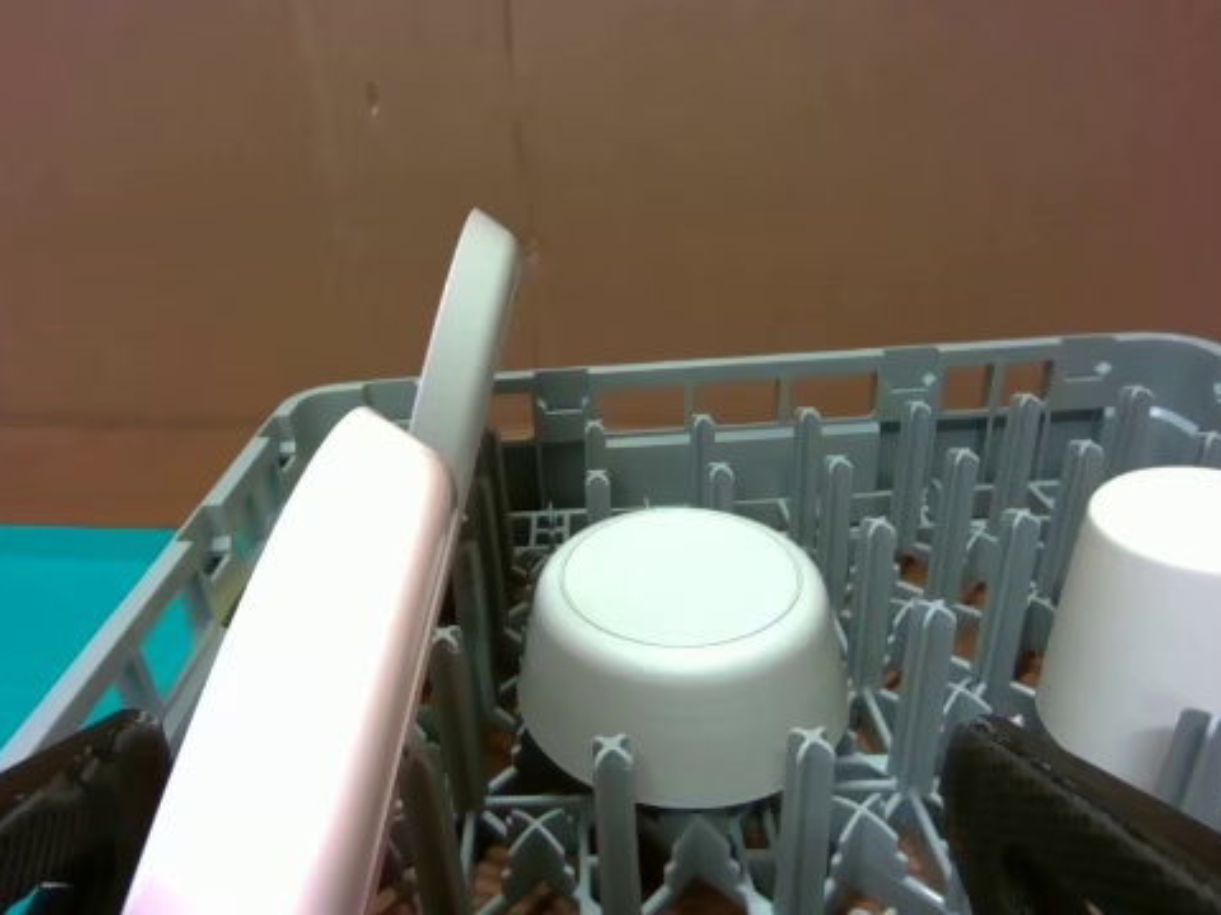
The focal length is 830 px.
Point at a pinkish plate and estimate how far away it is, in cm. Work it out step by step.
Position in the image: (298, 664)
Opposite edges: (220, 652), (414, 714)
Span in the image = sqrt((414 - 220)^2 + (714 - 652)^2) = 204 px
Real span ≈ 2.7 cm
Depth = focal length * real span / span in the image = 830 * 2.7 / 204 = 11.0 cm
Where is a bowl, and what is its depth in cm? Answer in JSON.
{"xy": [677, 634], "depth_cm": 25.2}
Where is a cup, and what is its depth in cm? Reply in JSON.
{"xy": [1186, 623], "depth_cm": 22.9}
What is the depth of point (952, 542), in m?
0.38
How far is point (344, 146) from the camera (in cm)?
58.3
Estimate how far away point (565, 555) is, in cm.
29.5
